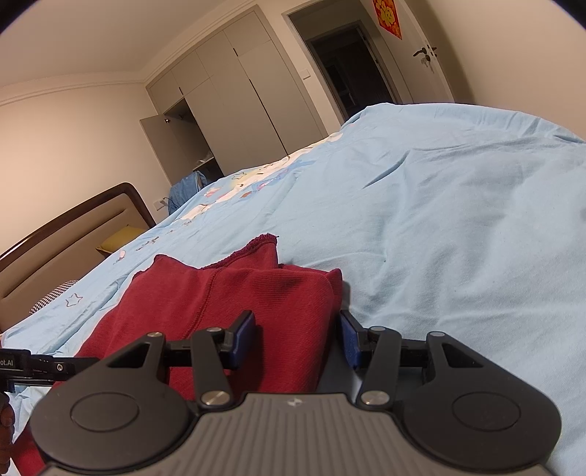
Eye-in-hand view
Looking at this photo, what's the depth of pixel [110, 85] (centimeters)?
224.1 centimeters or so.
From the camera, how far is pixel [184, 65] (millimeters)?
Roughly 2557 millimeters.
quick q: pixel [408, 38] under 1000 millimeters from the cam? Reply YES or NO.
NO
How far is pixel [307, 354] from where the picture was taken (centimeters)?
Somewhere near 11.1 centimeters.
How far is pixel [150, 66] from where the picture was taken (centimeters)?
260.4 centimeters or so.
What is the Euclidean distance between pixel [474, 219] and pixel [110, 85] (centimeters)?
Approximately 371.9 centimeters.
